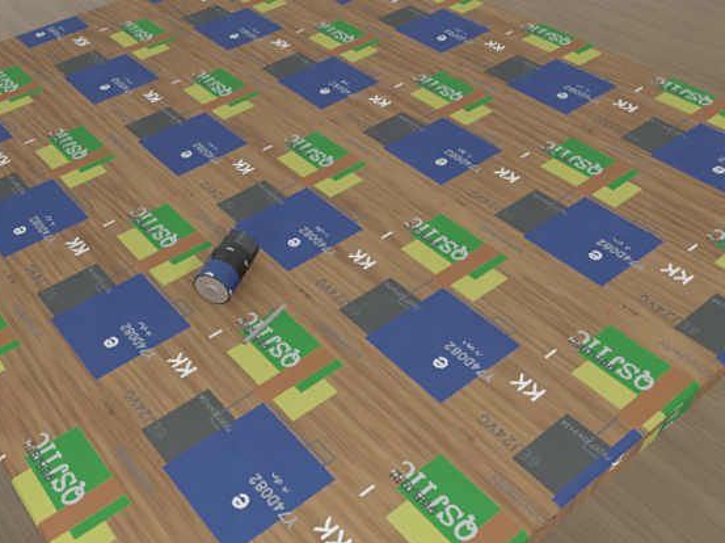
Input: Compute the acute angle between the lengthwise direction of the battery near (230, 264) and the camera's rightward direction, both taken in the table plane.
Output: roughly 73 deg
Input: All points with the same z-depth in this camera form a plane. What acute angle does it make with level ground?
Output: roughly 47 deg
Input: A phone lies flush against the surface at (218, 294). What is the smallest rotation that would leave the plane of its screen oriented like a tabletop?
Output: roughly 87 deg
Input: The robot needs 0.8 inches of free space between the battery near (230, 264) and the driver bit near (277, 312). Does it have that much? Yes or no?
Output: yes
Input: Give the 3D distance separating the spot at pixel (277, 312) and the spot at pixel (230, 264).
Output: roughly 2.2 inches
